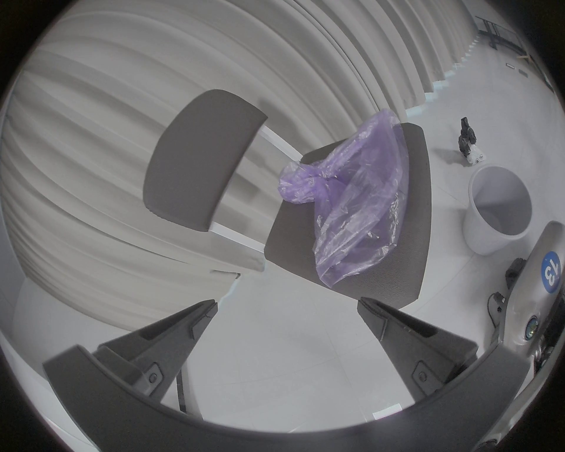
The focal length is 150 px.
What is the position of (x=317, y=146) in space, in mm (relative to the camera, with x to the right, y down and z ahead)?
(162, -373, 649)

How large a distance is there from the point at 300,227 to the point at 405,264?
23.0cm

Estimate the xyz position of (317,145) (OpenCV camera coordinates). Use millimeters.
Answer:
(160, -377, 645)

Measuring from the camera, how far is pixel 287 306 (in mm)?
810

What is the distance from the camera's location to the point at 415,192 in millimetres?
191

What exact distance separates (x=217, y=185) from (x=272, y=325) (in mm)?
844

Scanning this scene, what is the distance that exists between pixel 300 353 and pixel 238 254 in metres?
0.690

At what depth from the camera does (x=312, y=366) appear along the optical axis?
0.549m

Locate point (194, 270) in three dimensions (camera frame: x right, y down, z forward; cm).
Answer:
(-66.6, 32.5, 102.3)

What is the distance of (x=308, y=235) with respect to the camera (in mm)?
324

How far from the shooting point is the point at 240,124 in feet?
1.190

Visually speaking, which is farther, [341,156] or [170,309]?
[170,309]

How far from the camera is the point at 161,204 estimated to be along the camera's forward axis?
0.913 feet

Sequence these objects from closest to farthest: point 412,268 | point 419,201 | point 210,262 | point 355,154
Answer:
1. point 412,268
2. point 419,201
3. point 355,154
4. point 210,262

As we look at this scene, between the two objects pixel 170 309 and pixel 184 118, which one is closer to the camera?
pixel 184 118

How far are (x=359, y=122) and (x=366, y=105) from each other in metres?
0.112

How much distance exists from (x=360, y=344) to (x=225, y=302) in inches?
46.86

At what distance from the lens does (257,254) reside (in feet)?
3.535

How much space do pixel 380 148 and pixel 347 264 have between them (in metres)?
0.209

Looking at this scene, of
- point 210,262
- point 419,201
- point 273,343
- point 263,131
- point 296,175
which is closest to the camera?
point 419,201

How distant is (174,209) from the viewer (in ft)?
0.965

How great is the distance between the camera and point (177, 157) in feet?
0.953

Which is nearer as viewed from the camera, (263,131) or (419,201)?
(419,201)
